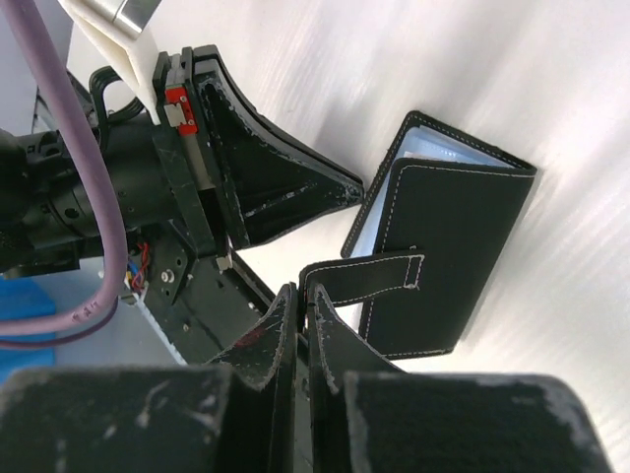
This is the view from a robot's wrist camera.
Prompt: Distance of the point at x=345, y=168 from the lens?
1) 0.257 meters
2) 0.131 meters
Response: 1)

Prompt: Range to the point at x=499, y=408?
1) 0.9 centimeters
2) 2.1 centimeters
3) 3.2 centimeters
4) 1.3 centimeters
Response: 3)

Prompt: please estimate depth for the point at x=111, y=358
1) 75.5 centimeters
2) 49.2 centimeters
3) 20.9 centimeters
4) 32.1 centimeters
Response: 2)

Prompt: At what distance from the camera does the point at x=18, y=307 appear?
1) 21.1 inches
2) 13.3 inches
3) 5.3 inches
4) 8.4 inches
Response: 1)

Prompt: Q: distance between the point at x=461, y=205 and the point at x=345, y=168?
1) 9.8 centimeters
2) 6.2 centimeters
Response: 1)

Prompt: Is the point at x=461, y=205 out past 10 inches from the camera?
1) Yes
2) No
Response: 2)

